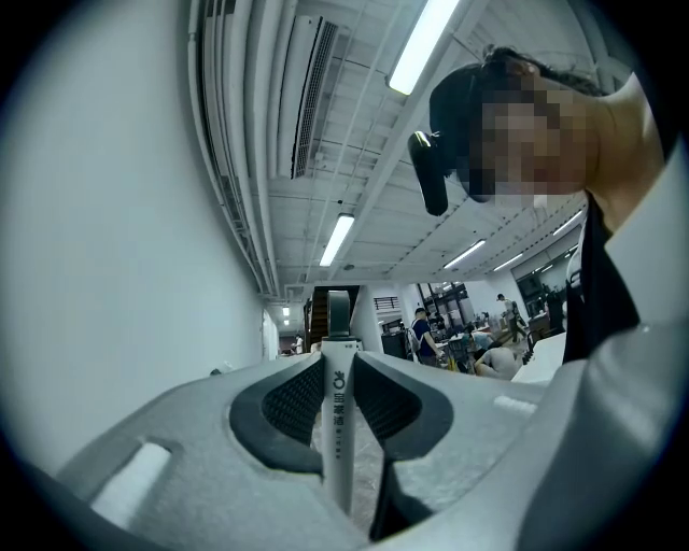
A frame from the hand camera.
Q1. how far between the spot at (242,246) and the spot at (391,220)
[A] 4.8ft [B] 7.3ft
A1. [B]

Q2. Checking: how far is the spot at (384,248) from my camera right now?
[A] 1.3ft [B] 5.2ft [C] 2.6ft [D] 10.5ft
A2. [D]

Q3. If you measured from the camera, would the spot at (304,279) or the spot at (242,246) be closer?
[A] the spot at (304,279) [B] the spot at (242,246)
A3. [B]

